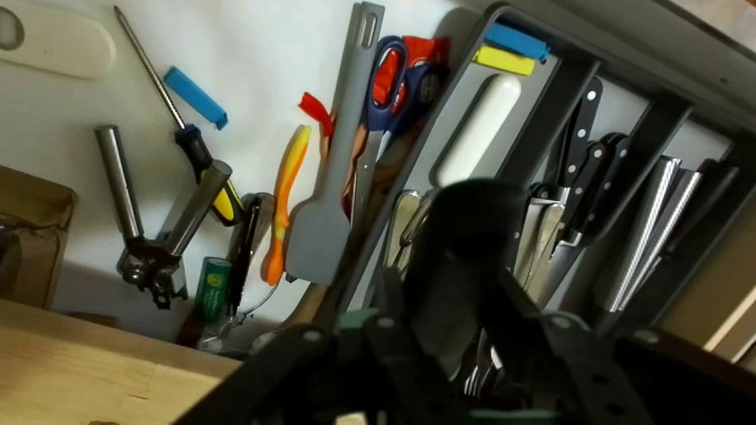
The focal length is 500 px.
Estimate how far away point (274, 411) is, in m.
0.10
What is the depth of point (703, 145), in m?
0.50
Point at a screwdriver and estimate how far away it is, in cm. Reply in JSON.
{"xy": [229, 209], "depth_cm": 45.6}
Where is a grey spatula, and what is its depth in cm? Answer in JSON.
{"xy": [320, 224], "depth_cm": 48.2}
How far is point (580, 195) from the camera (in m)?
0.50
